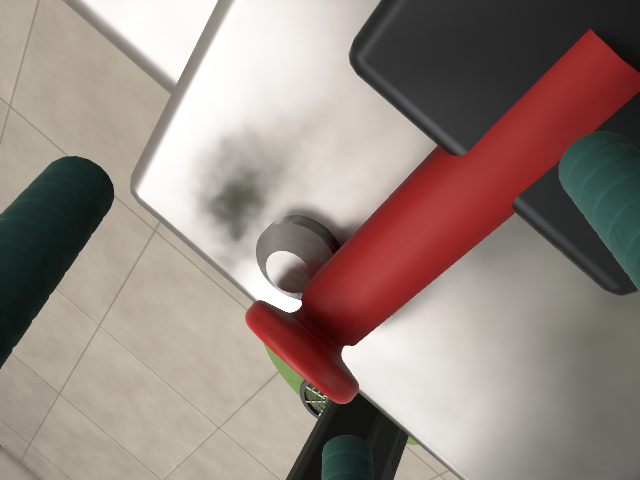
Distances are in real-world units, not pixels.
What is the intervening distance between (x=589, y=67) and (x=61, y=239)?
0.335 feet

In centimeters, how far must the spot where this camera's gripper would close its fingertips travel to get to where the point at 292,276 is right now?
5.9

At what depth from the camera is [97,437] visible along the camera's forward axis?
7.108 ft

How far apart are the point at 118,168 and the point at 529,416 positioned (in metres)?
1.416

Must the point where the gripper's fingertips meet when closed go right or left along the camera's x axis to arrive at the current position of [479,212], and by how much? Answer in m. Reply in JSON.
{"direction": "right", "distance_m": 0.034}

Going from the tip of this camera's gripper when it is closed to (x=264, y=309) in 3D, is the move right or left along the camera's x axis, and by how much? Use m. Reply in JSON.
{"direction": "left", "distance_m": 0.021}

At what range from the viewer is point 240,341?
1.591 metres

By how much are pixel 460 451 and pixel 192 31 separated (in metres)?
0.184

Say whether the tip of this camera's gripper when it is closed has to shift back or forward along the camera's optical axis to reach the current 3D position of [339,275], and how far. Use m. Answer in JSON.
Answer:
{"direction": "forward", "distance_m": 0.037}

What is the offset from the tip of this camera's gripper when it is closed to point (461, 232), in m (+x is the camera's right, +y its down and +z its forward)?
(0.031, -0.012, 0.011)

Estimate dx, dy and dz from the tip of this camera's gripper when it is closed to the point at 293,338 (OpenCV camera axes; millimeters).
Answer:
(-12, 18, 35)

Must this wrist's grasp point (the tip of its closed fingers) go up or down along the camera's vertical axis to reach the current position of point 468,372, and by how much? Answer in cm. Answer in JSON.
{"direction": "down", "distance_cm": 3.4}

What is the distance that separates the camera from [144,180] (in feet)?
0.687

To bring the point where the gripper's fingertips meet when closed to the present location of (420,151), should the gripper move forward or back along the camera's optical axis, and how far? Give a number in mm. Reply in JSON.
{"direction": "forward", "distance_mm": 32}

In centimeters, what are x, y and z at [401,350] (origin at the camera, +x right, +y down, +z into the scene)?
(2.8, 3.9, 20.0)

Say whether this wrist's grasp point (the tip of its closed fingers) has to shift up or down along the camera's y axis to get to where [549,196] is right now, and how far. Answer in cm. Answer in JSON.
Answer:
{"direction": "up", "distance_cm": 2.0}

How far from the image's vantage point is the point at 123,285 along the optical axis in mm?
1674

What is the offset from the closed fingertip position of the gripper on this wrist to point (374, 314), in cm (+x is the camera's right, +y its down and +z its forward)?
(1.2, 1.1, 3.7)

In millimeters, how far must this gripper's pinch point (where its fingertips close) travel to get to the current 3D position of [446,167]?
38

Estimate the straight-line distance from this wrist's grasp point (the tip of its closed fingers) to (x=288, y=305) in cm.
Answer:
8.4
